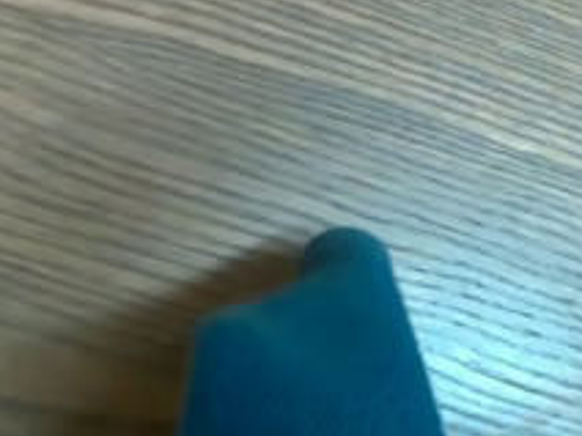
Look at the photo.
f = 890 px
(1) How far is the spot at (201, 108) from me, looking through this camera?
Solution: 24.9 cm
(2) How far is it from the spot at (371, 83) over to the spot at (201, 108)?
Solution: 4.7 cm
(3) What distance separates the spot at (355, 50) from the camera?
Solution: 25.5 cm
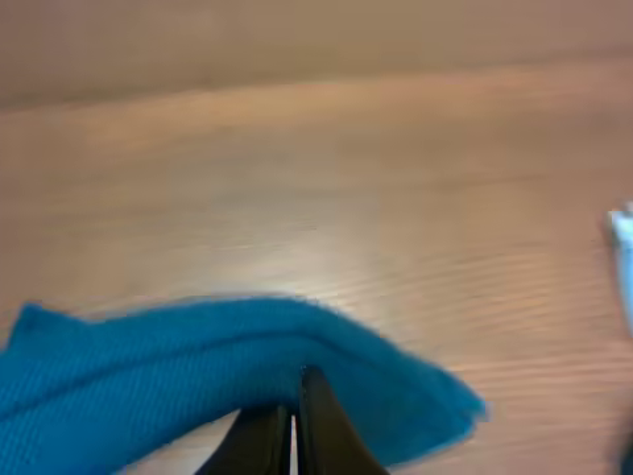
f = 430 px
(4) How far is the spot at (561, 396) from me, looking through this camera?
Solution: 42.8 cm
(5) How far is it from the spot at (352, 122) over to the spot at (450, 308)?
Solution: 25.2 cm
(6) What distance separates the spot at (358, 198) from the camera?
Solution: 49.7 cm
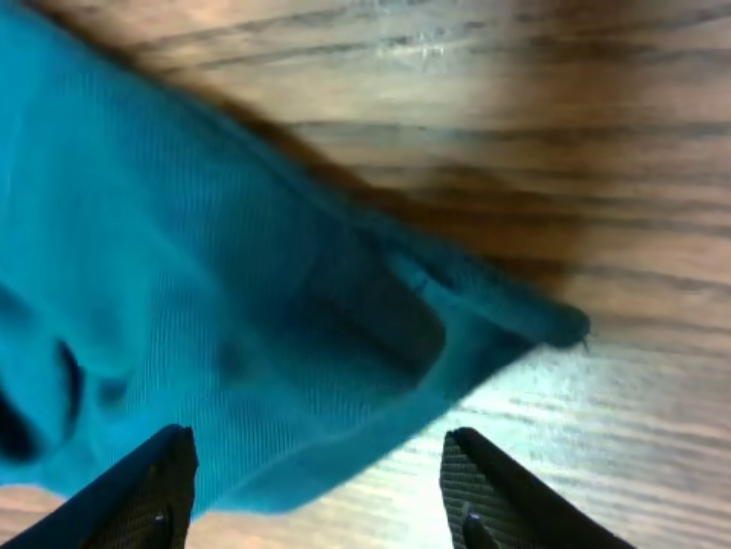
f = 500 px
(7) How far is the spot at (507, 337) from me, looking through this camera?
Solution: 9.9 cm
(8) How far is it from the spot at (588, 330) over to the spot at (15, 278)?
Solution: 12.5 cm
(9) What distance separates the spot at (681, 81) from the camera?
Solution: 7.4 cm
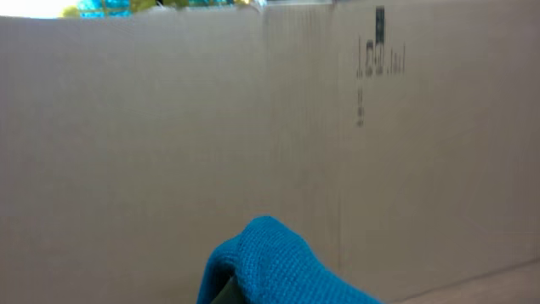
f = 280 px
(10) How far is the spot at (295, 28) from me, looking through this camera?
Solution: 47.8 cm
(11) How far is it from the spot at (327, 49) over to the spot at (511, 249)?
Solution: 81.0 cm
(12) What distance separates the spot at (327, 49) from the camera?
Solution: 50.7 cm
